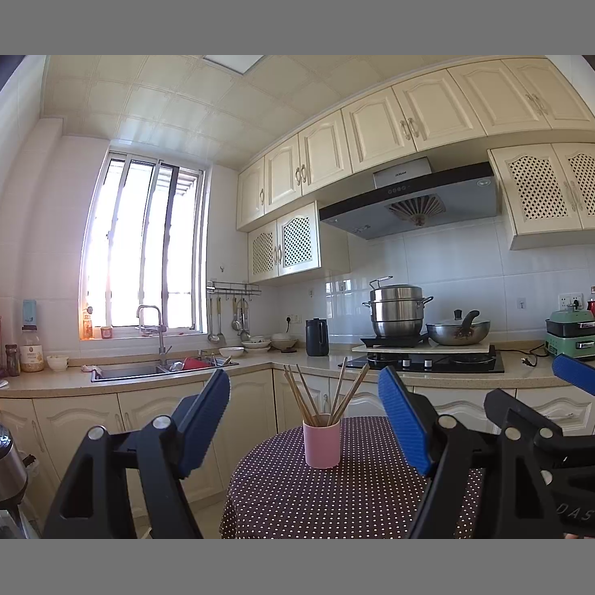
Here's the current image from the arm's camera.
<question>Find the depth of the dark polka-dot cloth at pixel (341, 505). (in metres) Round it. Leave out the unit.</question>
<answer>0.3</answer>
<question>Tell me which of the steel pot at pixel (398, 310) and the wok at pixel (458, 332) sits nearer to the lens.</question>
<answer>wok</answer>
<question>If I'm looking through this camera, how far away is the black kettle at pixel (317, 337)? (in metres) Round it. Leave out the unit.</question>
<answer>1.5</answer>
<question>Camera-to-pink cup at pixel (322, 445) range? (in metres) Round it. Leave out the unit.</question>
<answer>0.5</answer>
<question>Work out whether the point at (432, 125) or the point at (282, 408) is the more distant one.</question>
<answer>point at (282, 408)</answer>
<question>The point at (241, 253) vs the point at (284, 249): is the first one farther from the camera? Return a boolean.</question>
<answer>true</answer>
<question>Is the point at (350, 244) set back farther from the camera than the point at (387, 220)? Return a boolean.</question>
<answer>true</answer>
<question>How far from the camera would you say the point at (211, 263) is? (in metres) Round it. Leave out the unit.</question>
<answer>1.8</answer>
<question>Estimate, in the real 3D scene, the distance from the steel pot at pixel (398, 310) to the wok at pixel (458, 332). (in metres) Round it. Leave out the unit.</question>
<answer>0.3</answer>
